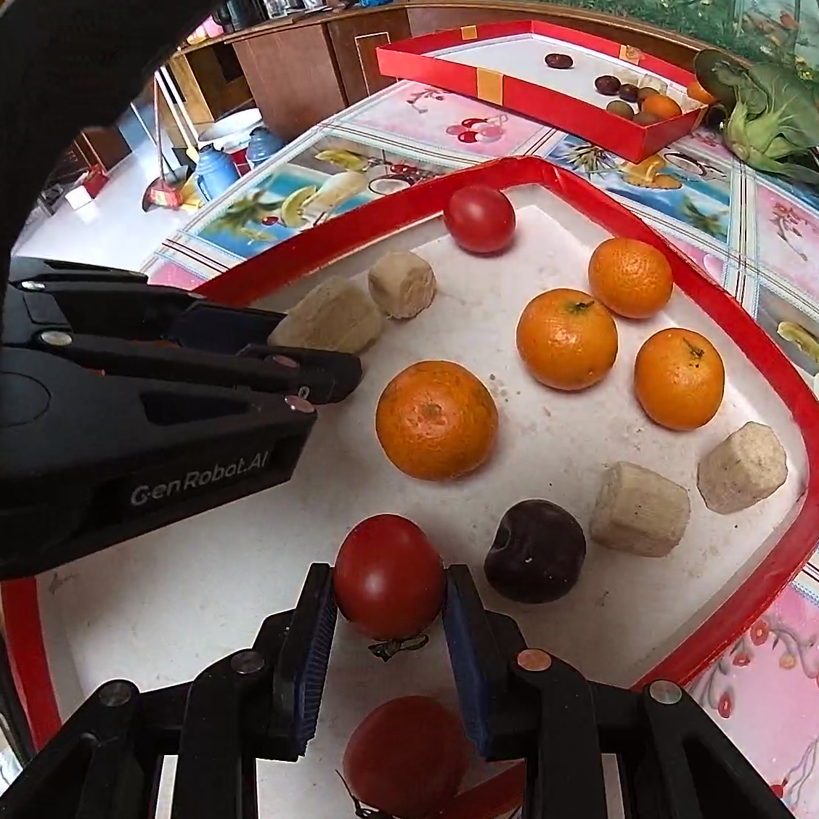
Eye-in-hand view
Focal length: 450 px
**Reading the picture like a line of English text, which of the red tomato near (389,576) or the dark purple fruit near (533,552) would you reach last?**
the dark purple fruit

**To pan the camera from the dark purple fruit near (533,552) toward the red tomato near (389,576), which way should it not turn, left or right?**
right

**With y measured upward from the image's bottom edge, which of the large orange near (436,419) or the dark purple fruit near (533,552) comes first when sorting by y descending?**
the large orange

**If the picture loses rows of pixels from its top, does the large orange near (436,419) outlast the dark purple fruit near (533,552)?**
no

